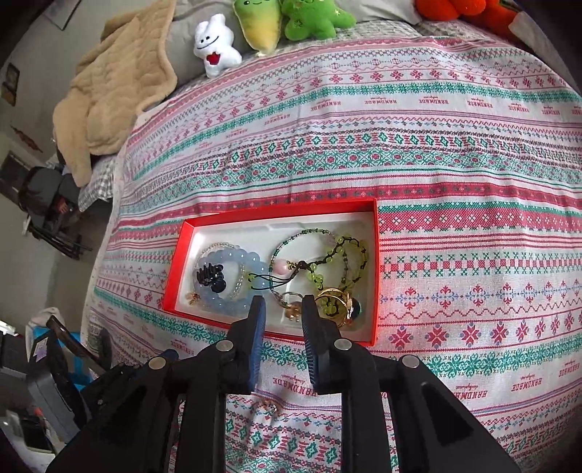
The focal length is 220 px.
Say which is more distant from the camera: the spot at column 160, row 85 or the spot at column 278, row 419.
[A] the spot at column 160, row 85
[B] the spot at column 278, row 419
[A] the spot at column 160, row 85
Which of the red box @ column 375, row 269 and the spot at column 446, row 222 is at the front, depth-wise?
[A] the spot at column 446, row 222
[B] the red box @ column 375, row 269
[B] the red box @ column 375, row 269
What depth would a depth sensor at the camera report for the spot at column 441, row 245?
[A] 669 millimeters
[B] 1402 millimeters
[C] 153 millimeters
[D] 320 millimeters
[C] 153 millimeters
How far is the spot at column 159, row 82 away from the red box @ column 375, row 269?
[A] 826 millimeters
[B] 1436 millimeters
[A] 826 millimeters
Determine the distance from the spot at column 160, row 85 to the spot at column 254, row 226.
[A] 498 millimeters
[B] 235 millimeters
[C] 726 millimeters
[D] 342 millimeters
[C] 726 millimeters
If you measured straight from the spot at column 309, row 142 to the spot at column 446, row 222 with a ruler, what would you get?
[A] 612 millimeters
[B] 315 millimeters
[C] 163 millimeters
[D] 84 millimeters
[C] 163 millimeters
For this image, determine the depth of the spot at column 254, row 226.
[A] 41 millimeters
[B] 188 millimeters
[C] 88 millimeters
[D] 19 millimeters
[B] 188 millimeters
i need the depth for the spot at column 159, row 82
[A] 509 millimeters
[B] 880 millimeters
[A] 509 millimeters
